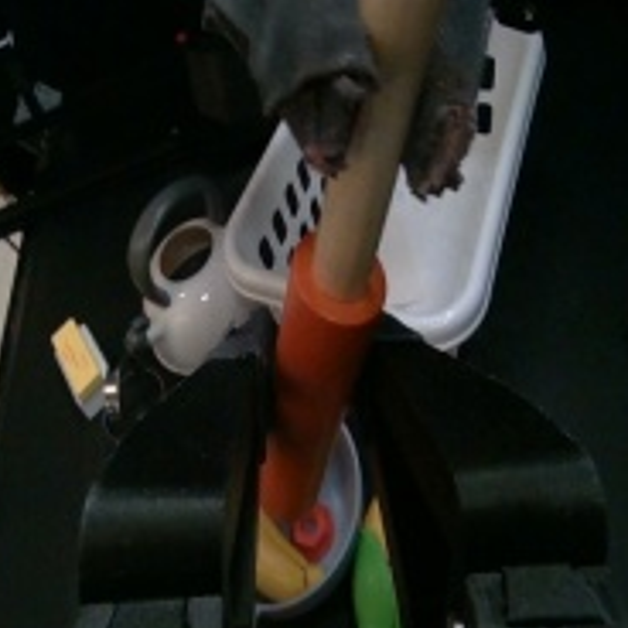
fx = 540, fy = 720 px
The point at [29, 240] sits 0.677 meters from the camera.
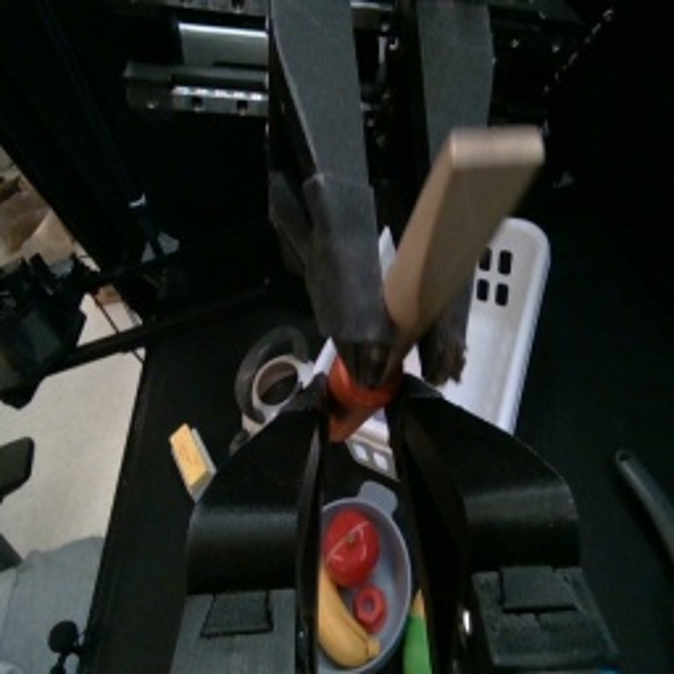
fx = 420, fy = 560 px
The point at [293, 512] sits 0.073 meters from the camera.
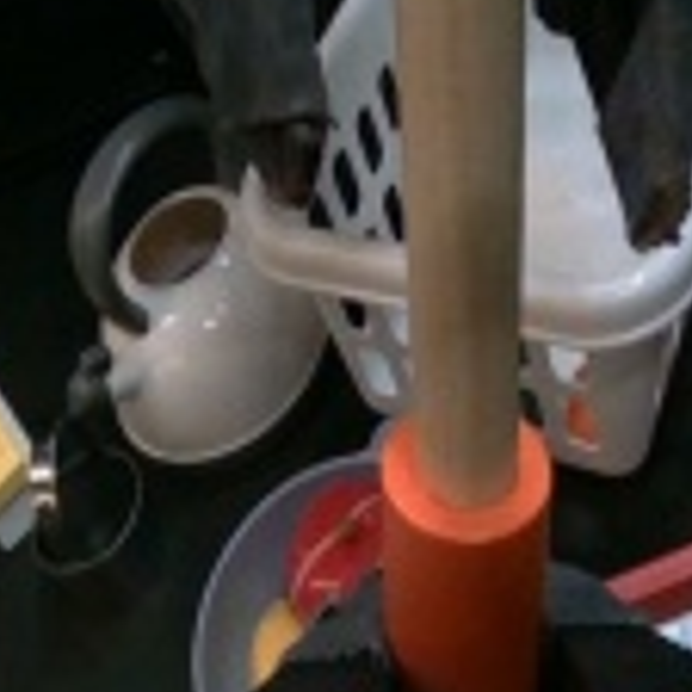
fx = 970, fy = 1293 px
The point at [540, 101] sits 0.598 meters from the camera.
